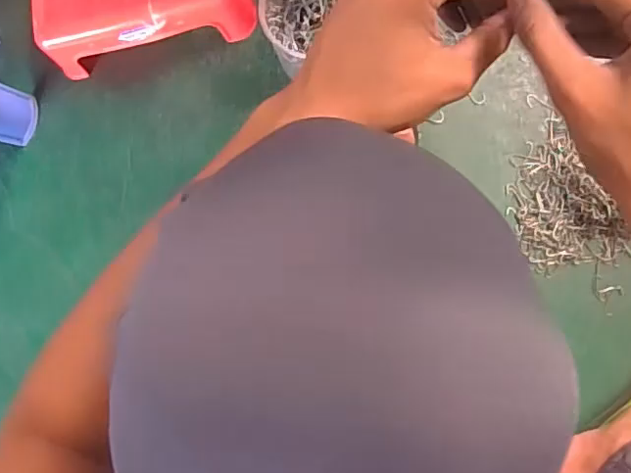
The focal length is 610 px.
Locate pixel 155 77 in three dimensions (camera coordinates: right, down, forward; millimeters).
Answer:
(-196, -185, 689)

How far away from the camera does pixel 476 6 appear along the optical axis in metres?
0.337

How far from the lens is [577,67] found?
0.775ft

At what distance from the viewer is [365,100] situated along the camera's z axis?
283 mm

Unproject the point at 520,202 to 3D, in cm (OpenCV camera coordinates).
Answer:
(22.8, -3.7, 64.3)

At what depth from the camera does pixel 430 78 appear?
281 mm

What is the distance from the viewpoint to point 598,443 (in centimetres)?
58.4

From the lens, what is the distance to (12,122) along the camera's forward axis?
0.628m

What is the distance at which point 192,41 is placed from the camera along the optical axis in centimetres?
70.4

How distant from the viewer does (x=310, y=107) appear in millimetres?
295

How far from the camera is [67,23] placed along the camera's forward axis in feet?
1.894
